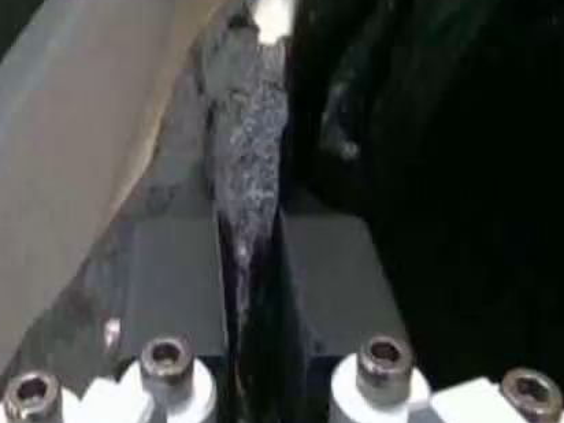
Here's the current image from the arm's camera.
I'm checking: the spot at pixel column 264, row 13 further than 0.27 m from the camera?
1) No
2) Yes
1) No
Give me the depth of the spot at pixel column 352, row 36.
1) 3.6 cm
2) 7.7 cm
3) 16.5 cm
3) 16.5 cm
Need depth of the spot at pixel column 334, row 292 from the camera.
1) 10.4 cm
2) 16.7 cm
1) 10.4 cm
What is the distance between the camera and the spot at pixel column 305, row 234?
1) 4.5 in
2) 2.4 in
1) 4.5 in
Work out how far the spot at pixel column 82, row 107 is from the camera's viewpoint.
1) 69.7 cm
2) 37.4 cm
1) 69.7 cm
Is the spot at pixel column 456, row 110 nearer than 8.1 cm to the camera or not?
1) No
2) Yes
1) No
